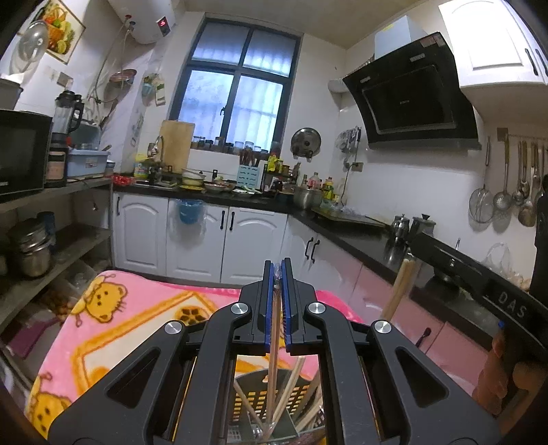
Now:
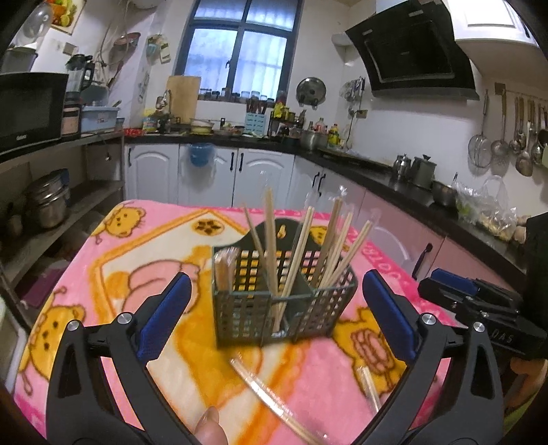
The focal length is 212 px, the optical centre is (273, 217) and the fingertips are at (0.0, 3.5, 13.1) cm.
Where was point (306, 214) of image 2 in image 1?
[295, 365]
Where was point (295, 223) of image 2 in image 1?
[283, 370]
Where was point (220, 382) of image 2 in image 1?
out of view
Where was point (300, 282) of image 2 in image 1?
[284, 419]
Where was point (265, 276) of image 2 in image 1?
[249, 416]
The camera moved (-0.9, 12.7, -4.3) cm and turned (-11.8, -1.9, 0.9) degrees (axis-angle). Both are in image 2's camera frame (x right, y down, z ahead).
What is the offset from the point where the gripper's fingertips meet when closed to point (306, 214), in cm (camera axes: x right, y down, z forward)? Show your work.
In image 1: (295, 365)
Lens distortion: too large to triangulate
Depth ≈ 27.6 cm
Right of the camera = (x − centre x) × depth ÷ focal length = (306 − 273) × 27.6 ÷ 212 = 4.3 cm
Down from the camera = (y − centre y) × depth ÷ focal length = (214 − 217) × 27.6 ÷ 212 = -0.4 cm
From the fingertips = (right, down, depth) − fingertips = (4.3, -0.4, 27.6) − (0.0, 3.5, 13.1) = (4.3, -3.9, 14.5) cm
Between the fingers? no
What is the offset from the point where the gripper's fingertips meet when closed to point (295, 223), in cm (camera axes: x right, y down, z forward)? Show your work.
In image 1: (283, 370)
Lens distortion: too large to triangulate
Depth ≈ 27.5 cm
Right of the camera = (x − centre x) × depth ÷ focal length = (295 − 273) × 27.5 ÷ 212 = 2.9 cm
Down from the camera = (y − centre y) × depth ÷ focal length = (223 − 217) × 27.5 ÷ 212 = 0.8 cm
From the fingertips = (right, down, depth) − fingertips = (2.9, 0.8, 27.5) − (0.0, 3.5, 13.1) = (2.9, -2.7, 14.4) cm
Between the fingers? no
